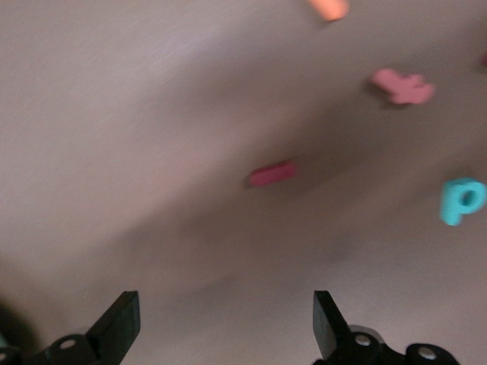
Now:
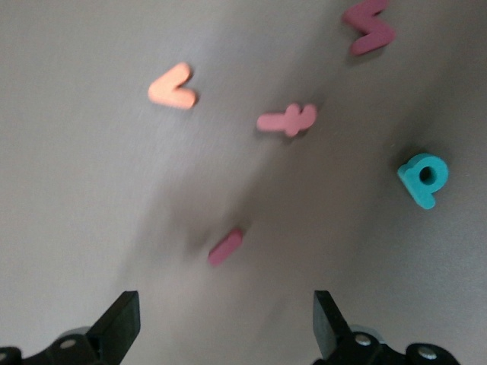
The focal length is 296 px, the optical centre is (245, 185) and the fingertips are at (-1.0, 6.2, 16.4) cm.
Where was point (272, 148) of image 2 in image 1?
[369, 105]
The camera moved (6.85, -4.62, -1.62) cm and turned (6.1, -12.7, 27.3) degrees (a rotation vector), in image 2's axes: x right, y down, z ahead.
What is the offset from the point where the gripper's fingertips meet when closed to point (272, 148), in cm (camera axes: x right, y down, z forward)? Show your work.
Match in image 1: (369, 105)
Lens distortion: small
Without the rotation = (369, 105) rotated by (-6.1, 12.7, -27.3) degrees = (397, 63)
Disparity in x = 397 - 272 = 125 px
Pixels from centre = 397 - 245 = 152 px
Depth = (focal length × move right - pixels from centre × move ahead) / disparity = (296 × 6.85 - 152 × (-1.62)) / 125 = (2027.6 - (-246.24)) / 125 = 2273.84 / 125 = 18.2 cm
Right of the camera = (x - centre x) × depth / focal length = (272 - 245) × 18.2 / 296 = 1.7 cm
Down from the camera = (y - centre y) × depth / focal length = (148 - 185) × 18.2 / 296 = -2.3 cm
Offset = (right, down, depth) - fingertips = (1.7, -2.3, 18.2) - (-1.0, 6.2, 16.4) = (2.7, -8.5, 1.8) cm
If I closed now, would that point be between the fingertips? no
